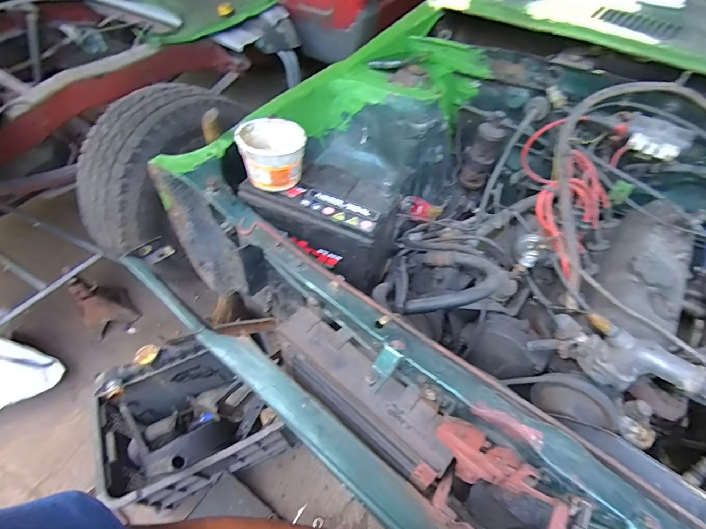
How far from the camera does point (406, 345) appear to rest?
467 mm

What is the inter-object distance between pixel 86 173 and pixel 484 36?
129.8 cm

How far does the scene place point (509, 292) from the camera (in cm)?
72.4

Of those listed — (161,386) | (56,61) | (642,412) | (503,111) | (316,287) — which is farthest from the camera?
(56,61)

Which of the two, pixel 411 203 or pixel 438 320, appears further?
pixel 411 203

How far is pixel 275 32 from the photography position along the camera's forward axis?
1802 millimetres

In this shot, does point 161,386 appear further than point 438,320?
Yes

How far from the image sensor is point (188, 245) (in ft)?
2.620

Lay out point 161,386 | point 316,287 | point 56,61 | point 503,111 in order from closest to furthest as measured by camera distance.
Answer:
1. point 316,287
2. point 503,111
3. point 161,386
4. point 56,61

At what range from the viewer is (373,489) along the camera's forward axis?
0.500m

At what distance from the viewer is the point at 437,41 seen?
832 mm

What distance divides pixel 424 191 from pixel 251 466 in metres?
1.034

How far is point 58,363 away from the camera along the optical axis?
1.498 m

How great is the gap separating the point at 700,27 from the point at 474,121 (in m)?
0.451

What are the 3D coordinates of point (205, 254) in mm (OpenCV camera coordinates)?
(-296, -20, 795)

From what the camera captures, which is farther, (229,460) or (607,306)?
(229,460)

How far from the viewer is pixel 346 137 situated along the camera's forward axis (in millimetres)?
818

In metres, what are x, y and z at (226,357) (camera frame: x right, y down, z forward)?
(-0.186, 0.138, 0.583)

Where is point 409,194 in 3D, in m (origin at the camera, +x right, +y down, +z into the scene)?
(0.133, -0.163, 0.899)

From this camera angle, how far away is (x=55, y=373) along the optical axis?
1.519 m

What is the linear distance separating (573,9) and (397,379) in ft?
2.838

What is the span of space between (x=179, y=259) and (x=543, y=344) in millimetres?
1301

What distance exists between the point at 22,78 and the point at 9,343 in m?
1.420
